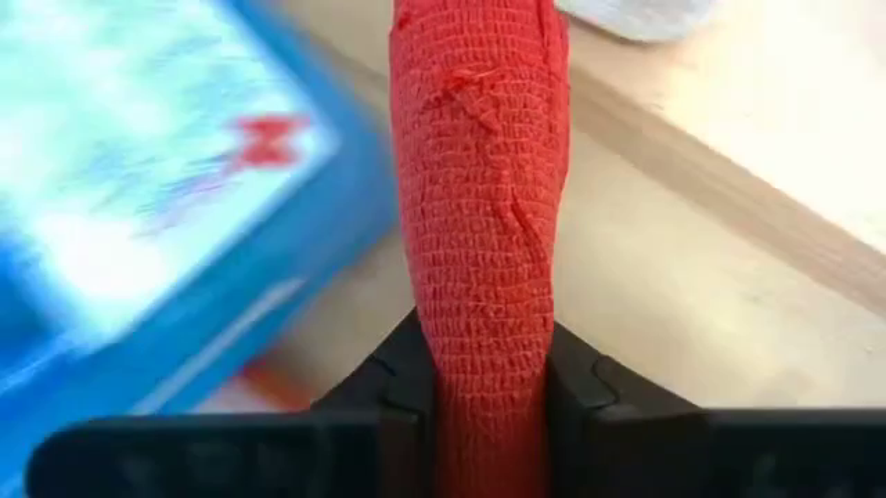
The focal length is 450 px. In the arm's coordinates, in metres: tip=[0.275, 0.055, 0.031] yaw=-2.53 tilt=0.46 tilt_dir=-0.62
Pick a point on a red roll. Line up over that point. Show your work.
Red roll: at (478, 208)
Spot straight below the gripper: (485, 326)
Gap right in the image ≈ 0.002 m
Gap up in the image ≈ 0.023 m
Image right, in the arm's axes = (cos(yaw), sin(yaw)) = (cos(-2.53), sin(-2.53)) = (-0.819, -0.574)
Image up, in the arm's axes = (-sin(yaw), cos(yaw)) = (0.574, -0.819)
Move = gap right · image right + gap up · image up = 0.002 · (-0.819, -0.574) + 0.023 · (0.574, -0.819) = (0.012, -0.020) m
Target = tip + move = (0.275, 0.055) + (0.012, -0.020) = (0.287, 0.035) m
Length of the move = √(0.012² + (-0.020)²) = 0.023 m
Lined up to begin with (within 0.02 m)? 0.023 ≥ 0.02, so no
